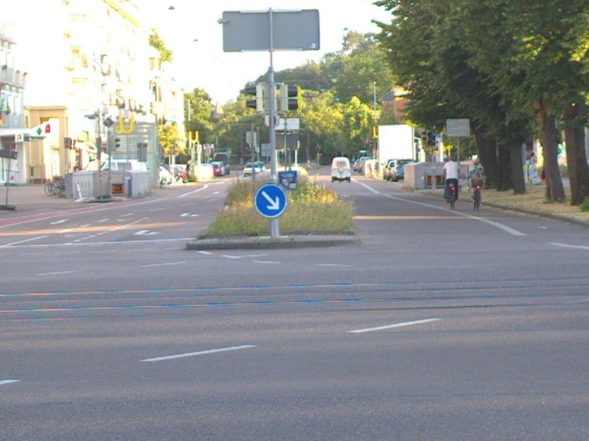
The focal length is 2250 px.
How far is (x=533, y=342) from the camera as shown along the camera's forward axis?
1882 centimetres

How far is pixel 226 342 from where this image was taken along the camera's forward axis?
62.9 feet

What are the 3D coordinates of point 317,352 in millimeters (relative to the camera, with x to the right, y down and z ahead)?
(184, 1056, 18159)

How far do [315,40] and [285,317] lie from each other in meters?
24.6

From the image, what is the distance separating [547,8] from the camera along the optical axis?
6017cm

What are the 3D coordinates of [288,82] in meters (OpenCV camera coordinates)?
(-0.12, -2.81, 46.19)

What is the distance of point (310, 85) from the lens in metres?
46.2

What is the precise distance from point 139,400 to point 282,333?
16.3 ft

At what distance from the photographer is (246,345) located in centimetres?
1893

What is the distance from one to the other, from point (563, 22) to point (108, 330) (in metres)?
40.3

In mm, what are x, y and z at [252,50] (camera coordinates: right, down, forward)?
(-857, -3472, 46169)

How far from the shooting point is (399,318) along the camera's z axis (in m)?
21.4

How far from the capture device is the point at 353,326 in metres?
20.4

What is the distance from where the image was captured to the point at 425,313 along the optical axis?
21.8 metres

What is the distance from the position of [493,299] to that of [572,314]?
2.63 metres

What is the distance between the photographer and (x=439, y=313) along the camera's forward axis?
860 inches

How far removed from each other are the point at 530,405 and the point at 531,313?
7214mm
